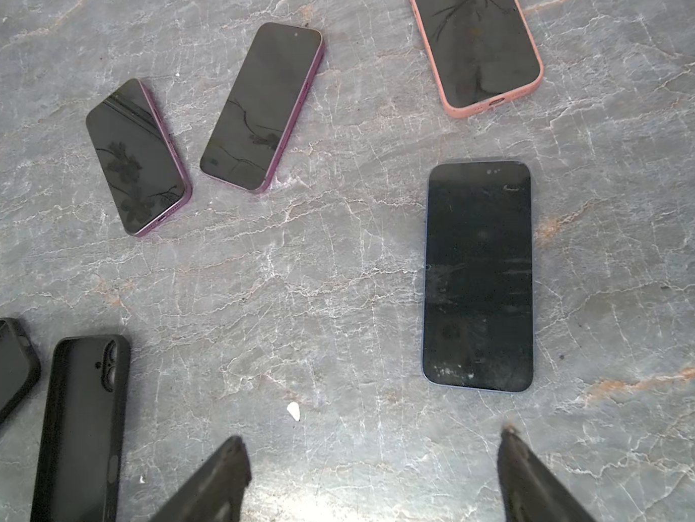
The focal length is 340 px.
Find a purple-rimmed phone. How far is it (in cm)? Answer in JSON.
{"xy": [262, 108], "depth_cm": 30.0}
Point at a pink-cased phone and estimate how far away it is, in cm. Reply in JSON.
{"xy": [480, 40], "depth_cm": 26.4}
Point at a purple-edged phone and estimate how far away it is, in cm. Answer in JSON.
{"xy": [138, 154], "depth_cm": 32.2}
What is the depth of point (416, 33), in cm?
29.1
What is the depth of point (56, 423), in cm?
29.2
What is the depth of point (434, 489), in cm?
21.9
